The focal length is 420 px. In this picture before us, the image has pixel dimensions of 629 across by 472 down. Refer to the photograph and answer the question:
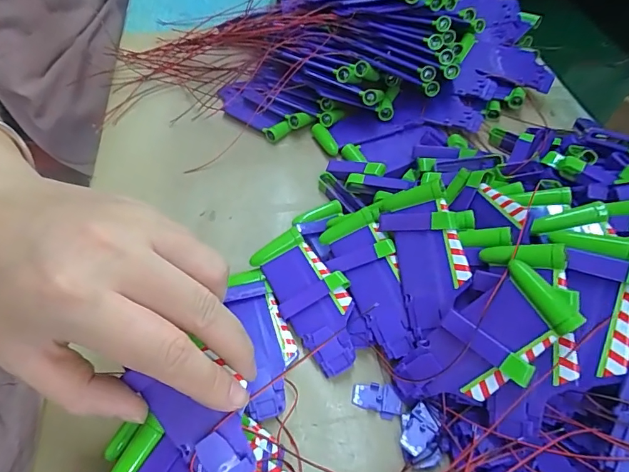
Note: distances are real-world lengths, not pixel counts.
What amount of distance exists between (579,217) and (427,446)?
143 millimetres

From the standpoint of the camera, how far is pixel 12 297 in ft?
0.453

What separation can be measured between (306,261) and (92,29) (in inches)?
25.34

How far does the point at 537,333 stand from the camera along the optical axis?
0.650 ft

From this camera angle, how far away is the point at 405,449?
0.225 m

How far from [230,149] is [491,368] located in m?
0.259

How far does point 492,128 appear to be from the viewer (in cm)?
37.6

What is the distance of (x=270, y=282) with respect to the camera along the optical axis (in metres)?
0.267

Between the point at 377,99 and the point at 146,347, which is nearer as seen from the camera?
the point at 146,347

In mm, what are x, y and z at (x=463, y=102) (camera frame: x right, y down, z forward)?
(129, -117, 380)

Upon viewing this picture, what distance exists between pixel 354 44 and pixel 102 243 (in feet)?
0.959

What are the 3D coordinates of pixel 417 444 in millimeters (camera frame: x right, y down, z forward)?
(53, 108, 224)

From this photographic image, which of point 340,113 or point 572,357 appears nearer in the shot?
point 572,357

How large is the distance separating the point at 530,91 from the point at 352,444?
1.091 ft

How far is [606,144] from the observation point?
327 mm

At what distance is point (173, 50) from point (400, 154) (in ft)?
0.864

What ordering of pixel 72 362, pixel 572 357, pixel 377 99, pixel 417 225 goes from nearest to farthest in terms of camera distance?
pixel 72 362
pixel 572 357
pixel 417 225
pixel 377 99

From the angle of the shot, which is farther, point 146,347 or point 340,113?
point 340,113

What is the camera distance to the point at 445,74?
361mm

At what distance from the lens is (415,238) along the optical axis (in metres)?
0.252

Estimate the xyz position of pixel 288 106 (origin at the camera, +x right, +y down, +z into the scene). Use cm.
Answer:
(-2.4, -11.3, 37.2)

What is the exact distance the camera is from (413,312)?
24.2cm

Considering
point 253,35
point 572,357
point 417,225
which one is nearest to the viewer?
point 572,357
